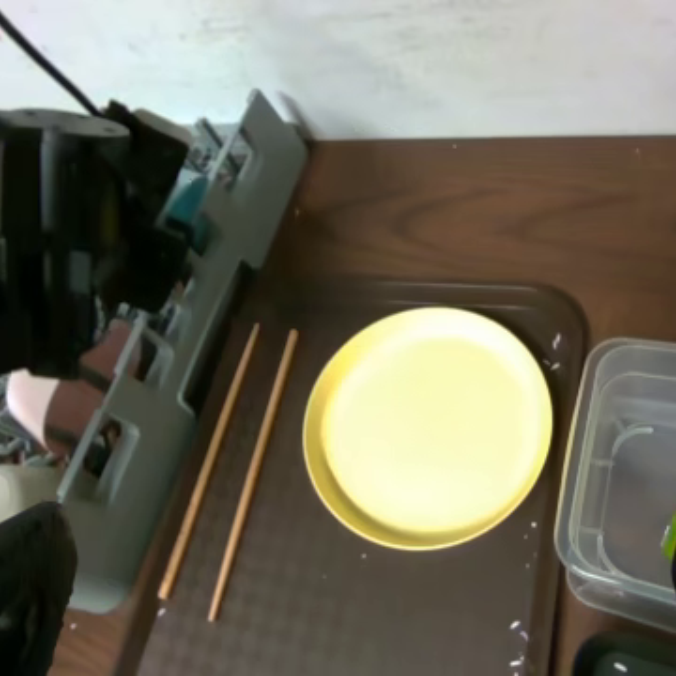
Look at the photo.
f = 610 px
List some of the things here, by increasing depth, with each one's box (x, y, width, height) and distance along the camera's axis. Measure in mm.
1. dark brown tray: [139, 282, 447, 394], 431 mm
2. yellow plate: [304, 308, 248, 242], 461 mm

